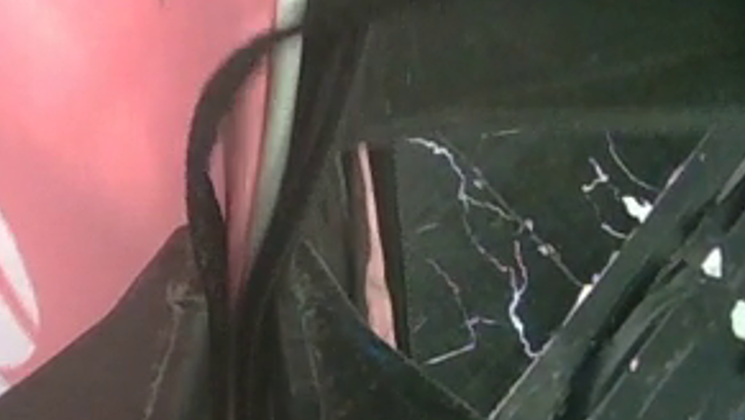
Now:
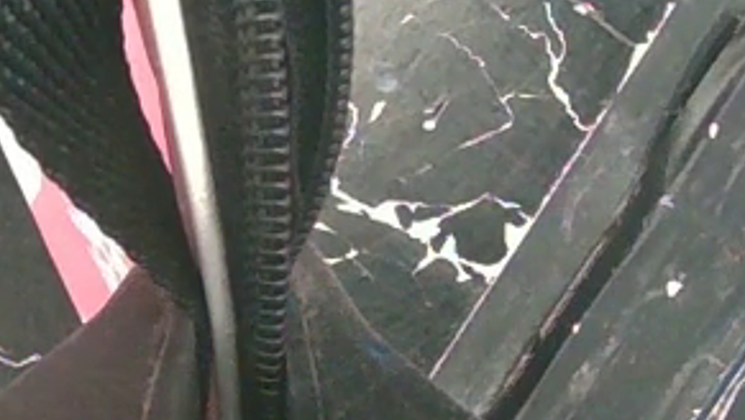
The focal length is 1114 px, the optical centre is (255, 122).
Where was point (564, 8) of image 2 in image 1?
[530, 248]
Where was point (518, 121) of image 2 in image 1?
[479, 344]
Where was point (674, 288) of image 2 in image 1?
out of view
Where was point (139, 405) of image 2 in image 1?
on the gripper
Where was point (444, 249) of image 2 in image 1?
out of view
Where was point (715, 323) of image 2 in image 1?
out of view
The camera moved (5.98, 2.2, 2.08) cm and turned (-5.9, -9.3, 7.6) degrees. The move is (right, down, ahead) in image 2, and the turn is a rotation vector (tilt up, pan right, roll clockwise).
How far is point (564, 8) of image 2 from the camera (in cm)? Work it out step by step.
In image 1: (530, 248)
Lens distortion: small
Without the rotation = (530, 248) rotated by (5.9, 9.3, -7.6) degrees = (737, 85)
Shift in x = 737 − 564 = 173 px
Pixels from centre = 737 − 255 = 482 px
Depth = (focal length × move right − pixels from centre × move ahead) / shift = (1114 × 5.98 − 482 × 2.08) / 173 = (6661.72 − 1002.56) / 173 = 5659.16 / 173 = 32.7 cm
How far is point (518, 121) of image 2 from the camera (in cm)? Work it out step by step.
In image 1: (479, 344)
Lens distortion: small
Without the rotation = (479, 344) rotated by (5.9, 9.3, -7.6) degrees = (692, 190)
Shift in x = 692 − 518 = 174 px
Pixels from centre = 692 − 255 = 437 px
Depth = (focal length × move right − pixels from centre × move ahead) / shift = (1114 × 5.98 − 437 × 2.08) / 174 = (6661.72 − 908.96) / 174 = 5752.76 / 174 = 33.1 cm
